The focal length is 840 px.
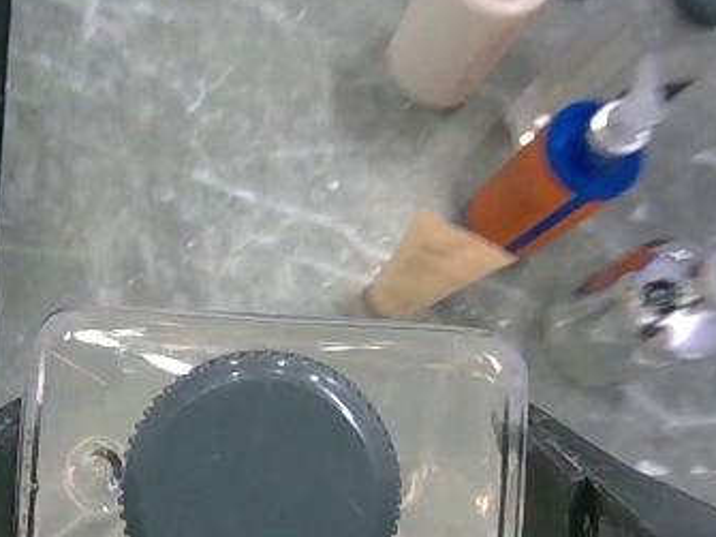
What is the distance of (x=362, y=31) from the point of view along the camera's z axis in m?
0.596

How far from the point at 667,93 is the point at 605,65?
0.054 metres

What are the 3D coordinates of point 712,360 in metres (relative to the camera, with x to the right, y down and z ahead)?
(0.245, 0.064, 0.590)

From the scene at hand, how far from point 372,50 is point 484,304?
0.193 metres

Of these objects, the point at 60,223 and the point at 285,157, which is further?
the point at 285,157

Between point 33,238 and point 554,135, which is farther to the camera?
point 33,238

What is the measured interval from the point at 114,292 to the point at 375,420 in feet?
1.393

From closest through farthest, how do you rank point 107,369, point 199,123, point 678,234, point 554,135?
point 107,369
point 554,135
point 199,123
point 678,234

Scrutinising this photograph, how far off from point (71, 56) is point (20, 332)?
0.184 meters

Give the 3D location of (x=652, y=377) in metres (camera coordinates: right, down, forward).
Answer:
(0.199, 0.074, 0.576)

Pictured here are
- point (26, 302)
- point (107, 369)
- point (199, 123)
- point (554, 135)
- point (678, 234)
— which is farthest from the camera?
point (678, 234)

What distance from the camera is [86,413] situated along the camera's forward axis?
0.122 meters

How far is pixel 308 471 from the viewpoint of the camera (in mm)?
107

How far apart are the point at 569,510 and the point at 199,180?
46.1cm

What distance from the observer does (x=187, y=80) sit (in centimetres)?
55.7

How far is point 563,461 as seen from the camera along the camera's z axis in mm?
110

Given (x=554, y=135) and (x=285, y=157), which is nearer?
(x=554, y=135)

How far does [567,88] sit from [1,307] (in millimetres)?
368

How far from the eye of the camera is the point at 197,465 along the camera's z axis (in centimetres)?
10.6

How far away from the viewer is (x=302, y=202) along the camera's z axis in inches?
21.73

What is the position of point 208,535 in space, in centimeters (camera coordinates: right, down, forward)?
(-1.9, 3.4, 10.4)

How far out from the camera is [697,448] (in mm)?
570

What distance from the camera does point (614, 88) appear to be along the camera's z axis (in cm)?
48.8
